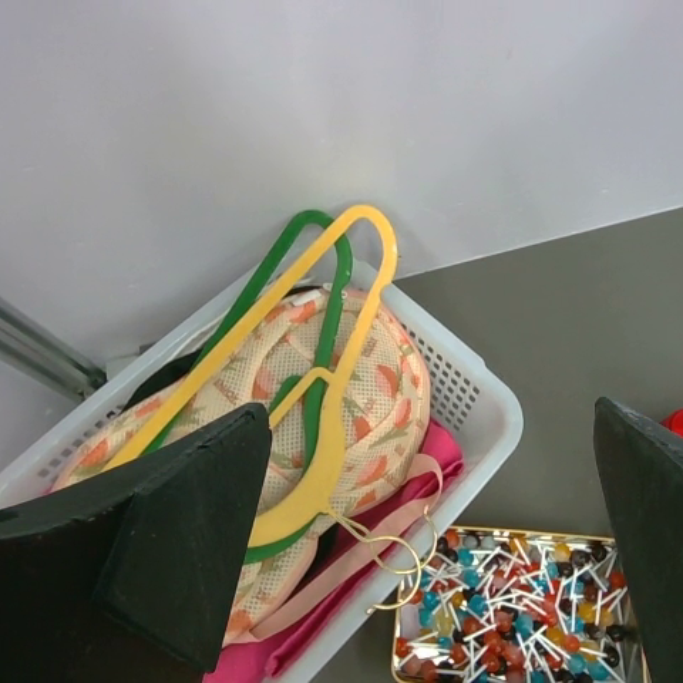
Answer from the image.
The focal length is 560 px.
**Question:** From the wrist camera view, how far is the white plastic basket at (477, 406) from the fingertips?
**Answer:** approx 320 mm

